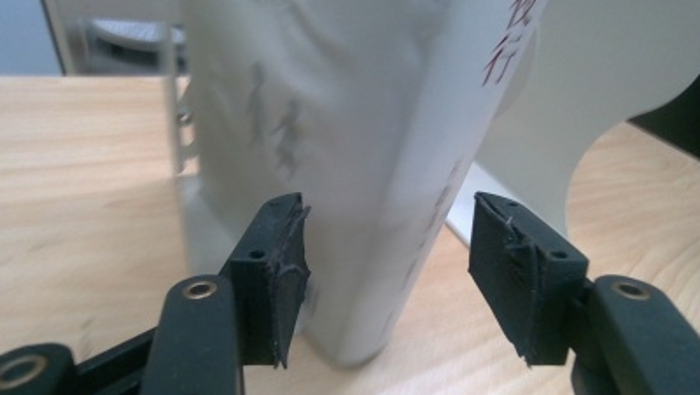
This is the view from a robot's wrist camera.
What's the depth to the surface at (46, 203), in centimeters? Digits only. 21.3
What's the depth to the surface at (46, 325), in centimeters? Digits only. 16.3
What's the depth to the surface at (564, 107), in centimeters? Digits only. 27.0
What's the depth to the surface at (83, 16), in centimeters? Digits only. 136.0
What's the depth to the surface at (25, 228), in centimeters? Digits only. 19.8
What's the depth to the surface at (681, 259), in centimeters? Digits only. 30.8
